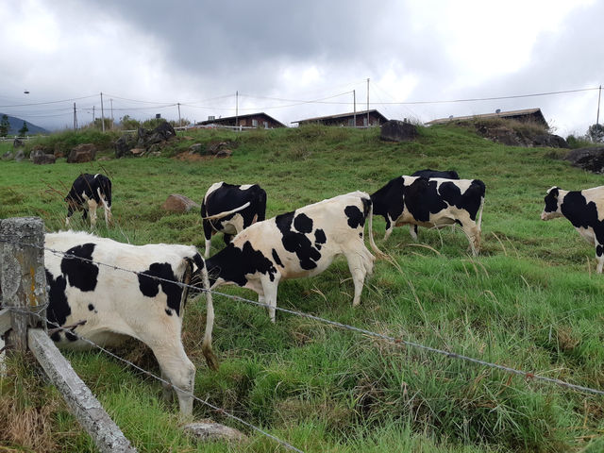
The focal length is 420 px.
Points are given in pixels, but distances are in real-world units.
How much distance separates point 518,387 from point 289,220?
137 inches

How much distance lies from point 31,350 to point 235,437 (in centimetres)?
144

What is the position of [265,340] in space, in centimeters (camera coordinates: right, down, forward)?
(-38, 120, 445)

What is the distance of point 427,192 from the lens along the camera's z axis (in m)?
8.41

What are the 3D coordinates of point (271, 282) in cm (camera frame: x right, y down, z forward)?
(-39, 72, 539)

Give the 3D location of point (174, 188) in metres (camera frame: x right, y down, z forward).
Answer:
(-4.63, -1.38, 15.26)

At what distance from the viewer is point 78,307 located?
3.26 metres

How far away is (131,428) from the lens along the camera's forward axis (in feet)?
7.63

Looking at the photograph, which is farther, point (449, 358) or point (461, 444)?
point (449, 358)

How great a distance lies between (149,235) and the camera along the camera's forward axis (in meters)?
8.44

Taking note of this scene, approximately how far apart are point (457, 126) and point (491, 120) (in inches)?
99.2

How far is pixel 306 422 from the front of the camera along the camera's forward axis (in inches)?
103

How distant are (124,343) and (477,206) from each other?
6.91 m

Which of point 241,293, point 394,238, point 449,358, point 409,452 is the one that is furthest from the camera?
point 394,238

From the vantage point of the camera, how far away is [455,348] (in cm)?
318

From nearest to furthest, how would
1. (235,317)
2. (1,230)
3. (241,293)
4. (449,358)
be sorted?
(1,230), (449,358), (235,317), (241,293)

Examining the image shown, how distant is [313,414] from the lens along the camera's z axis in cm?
279

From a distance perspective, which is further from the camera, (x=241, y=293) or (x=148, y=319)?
(x=241, y=293)

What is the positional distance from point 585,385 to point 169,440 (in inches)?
124

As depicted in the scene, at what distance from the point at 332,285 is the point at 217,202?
345 centimetres

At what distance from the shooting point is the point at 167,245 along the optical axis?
3.75 metres

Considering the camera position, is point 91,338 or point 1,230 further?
point 91,338

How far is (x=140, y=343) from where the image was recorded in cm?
376
